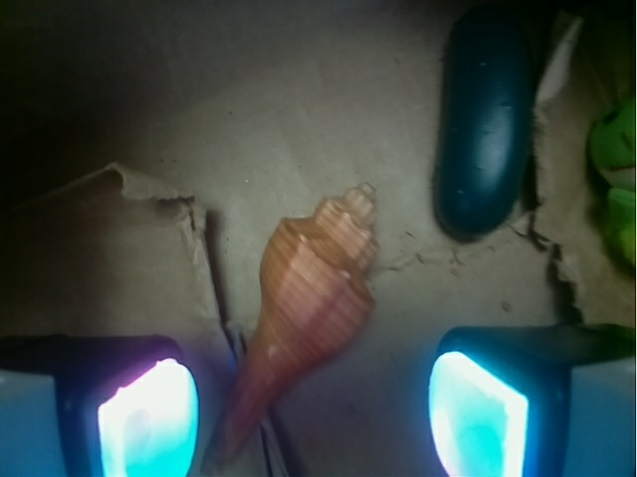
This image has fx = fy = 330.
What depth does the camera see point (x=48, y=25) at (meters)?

0.10 meters

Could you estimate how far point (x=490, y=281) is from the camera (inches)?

4 inches

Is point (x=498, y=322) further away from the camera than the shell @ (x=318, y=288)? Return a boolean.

true

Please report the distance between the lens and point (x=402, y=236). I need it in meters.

0.11 meters

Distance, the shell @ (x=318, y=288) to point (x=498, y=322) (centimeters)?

7 centimeters

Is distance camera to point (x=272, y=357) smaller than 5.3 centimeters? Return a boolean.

false

